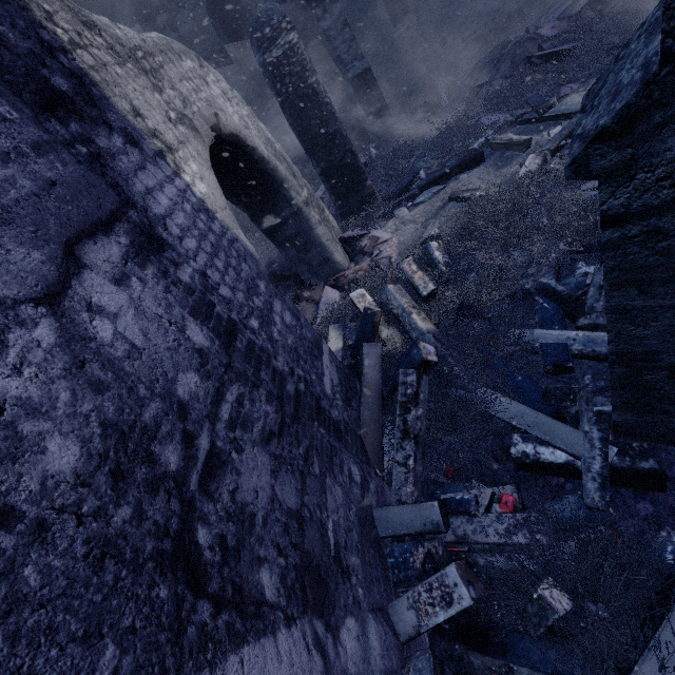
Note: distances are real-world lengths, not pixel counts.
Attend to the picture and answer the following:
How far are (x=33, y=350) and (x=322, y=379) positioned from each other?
2.12 meters

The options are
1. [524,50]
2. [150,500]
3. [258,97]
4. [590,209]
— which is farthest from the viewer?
[258,97]

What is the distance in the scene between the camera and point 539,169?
4.61m

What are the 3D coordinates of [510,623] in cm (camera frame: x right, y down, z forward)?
(102, 168, 198)

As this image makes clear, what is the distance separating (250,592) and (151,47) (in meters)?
4.28

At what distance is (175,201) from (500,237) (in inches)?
142

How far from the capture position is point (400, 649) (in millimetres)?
1995

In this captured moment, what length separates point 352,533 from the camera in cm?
232

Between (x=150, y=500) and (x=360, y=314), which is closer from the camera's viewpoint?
(x=150, y=500)

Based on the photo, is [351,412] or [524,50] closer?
[351,412]

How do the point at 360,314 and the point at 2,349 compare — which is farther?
the point at 360,314

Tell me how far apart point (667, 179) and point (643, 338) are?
877mm

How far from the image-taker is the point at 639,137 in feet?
3.67

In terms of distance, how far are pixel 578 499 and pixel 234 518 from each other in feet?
7.24

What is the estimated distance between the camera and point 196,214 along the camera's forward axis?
2371 mm

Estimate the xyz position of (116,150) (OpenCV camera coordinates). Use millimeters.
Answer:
(-1277, -1082, 1950)

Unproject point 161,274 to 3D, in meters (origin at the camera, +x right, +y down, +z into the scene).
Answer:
(-0.92, -0.33, 1.78)

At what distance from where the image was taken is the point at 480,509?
253 centimetres

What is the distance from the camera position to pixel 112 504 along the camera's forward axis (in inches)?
40.7

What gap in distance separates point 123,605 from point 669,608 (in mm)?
2357

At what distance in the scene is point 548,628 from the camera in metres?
1.92

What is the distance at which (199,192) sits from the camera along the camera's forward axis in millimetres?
2600

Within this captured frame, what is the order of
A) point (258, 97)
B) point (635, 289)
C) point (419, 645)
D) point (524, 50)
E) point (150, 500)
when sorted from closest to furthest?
point (150, 500)
point (635, 289)
point (419, 645)
point (524, 50)
point (258, 97)
